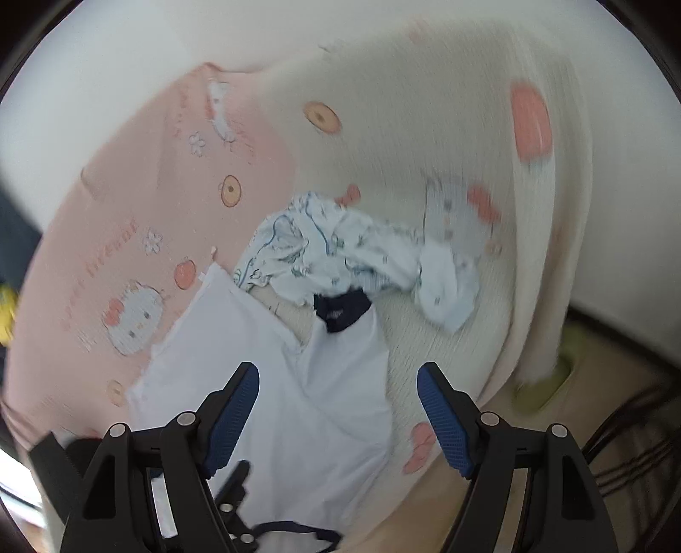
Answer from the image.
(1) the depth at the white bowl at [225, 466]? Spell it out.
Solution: No white bowl visible.
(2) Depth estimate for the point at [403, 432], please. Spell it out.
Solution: Two hundred seven millimetres.
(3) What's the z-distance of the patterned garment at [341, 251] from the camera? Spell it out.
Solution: Three hundred millimetres.
